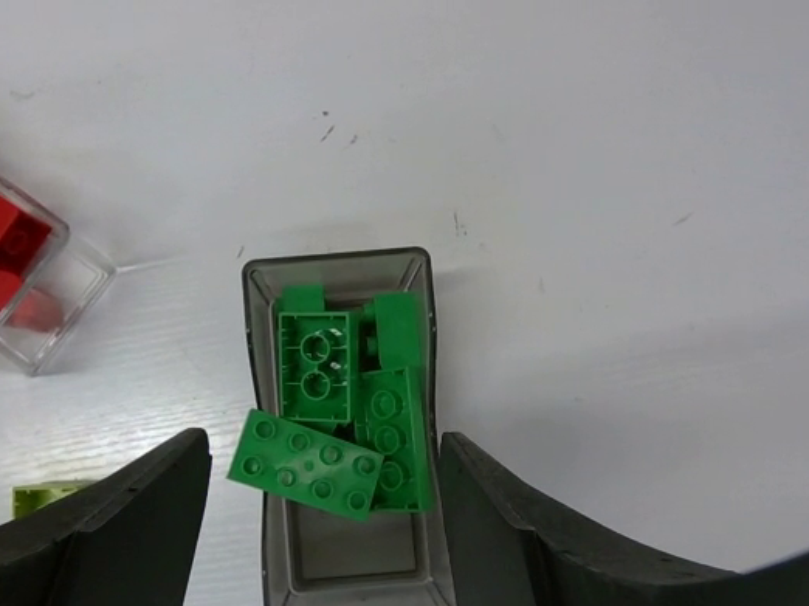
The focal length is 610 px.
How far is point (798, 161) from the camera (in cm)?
33.0
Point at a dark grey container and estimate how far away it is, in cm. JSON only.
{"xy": [343, 580], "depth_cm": 30.6}
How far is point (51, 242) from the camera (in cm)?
32.0
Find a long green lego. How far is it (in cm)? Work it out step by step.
Location: (285, 457)
Edge pixels: (238, 442), (376, 490)
Span in pixels = sqrt((376 - 238)^2 + (490 - 442)^2) = 146 px
True span ≈ 6.3 cm
Depth = focal length * true span / span in pixels = 610 * 6.3 / 146 = 26.3 cm
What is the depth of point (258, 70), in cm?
33.3
